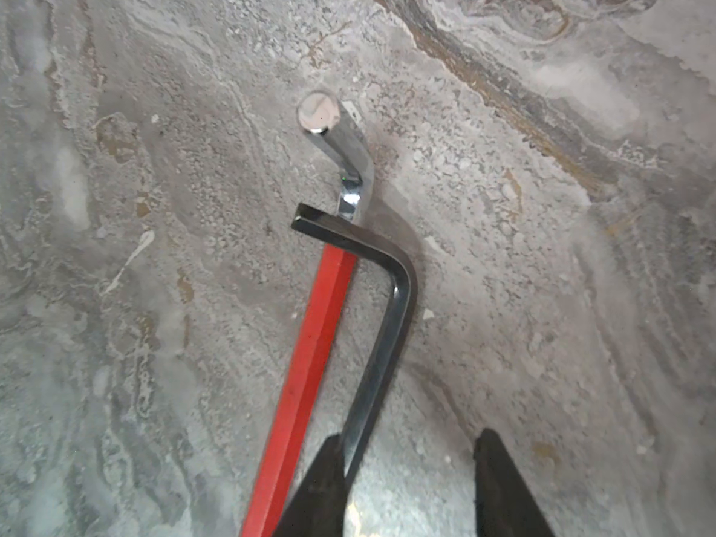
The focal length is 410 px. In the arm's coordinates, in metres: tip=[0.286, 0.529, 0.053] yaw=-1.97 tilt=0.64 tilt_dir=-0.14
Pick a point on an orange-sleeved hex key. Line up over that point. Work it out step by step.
Orange-sleeved hex key: at (326, 123)
Going straight down, the gripper lands at: (418, 413)
Gap right in the image: about -0.014 m
Gap up in the image: about 0.071 m
Image right, in the arm's axes = (cos(yaw), sin(yaw)) = (cos(-1.97), sin(-1.97)) = (-0.389, -0.921)
Image up, in the arm's axes = (-sin(yaw), cos(yaw)) = (0.921, -0.389)
Move = gap right * image right + gap up * image up = -0.014 * (-0.389, -0.921) + 0.071 * (0.921, -0.389) = (0.071, -0.015) m
New position = tip + move = (0.286, 0.529) + (0.071, -0.015) = (0.357, 0.514) m
Distance to move = sqrt(0.071^2 + (-0.015)^2) = 0.073 m
Lined up before moving (within 0.02 m)? 0.073 >= 0.02, so no
